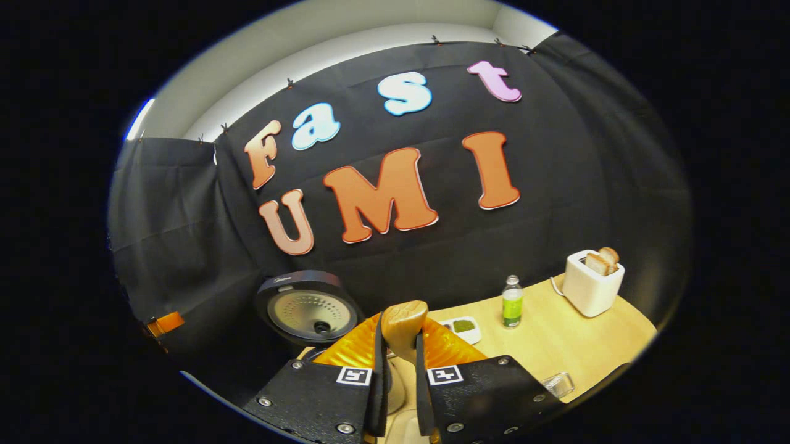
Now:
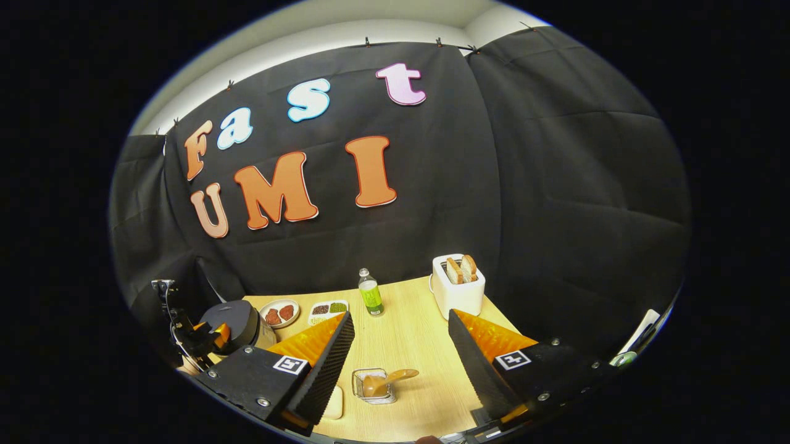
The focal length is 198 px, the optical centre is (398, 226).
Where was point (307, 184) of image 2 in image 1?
[424, 184]
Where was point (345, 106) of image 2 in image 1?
[451, 100]
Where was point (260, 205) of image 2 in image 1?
[361, 213]
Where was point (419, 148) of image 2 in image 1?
[531, 144]
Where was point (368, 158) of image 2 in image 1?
[488, 154]
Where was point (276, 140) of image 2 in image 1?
[376, 136]
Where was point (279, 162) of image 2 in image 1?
[385, 160]
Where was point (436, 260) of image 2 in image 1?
[571, 257]
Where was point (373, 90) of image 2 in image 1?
[471, 85]
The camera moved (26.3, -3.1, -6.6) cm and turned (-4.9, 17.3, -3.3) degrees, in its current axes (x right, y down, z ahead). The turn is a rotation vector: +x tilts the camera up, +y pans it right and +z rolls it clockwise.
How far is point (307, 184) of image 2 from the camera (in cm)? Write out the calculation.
Match in image 1: (424, 184)
Lens distortion: too large to triangulate
Estimated depth ≈ 72.1 cm
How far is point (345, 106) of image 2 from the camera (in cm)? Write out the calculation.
Match in image 1: (451, 100)
Lens distortion: too large to triangulate
Estimated depth ≈ 63.9 cm
